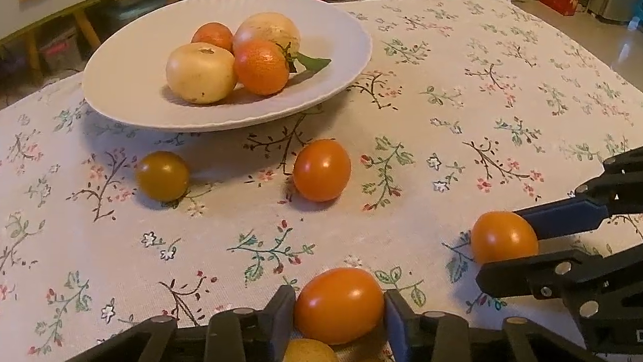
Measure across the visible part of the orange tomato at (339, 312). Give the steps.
Actual span ≈ 3.2 cm
Endpoints: (339, 267), (339, 346)
Span in the image = 346 − 267 = 79 px
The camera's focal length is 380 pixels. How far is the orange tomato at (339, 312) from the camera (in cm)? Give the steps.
Distance from the camera = focal length × actual span ÷ span in the image = 380 × 3.2 ÷ 79 = 15.4 cm
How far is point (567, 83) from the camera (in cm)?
32.1
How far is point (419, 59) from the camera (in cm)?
30.9
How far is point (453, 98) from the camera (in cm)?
27.3
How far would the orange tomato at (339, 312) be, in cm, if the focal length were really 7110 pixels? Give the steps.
Distance from the camera = focal length × actual span ÷ span in the image = 7110 × 3.2 ÷ 79 = 288.0 cm
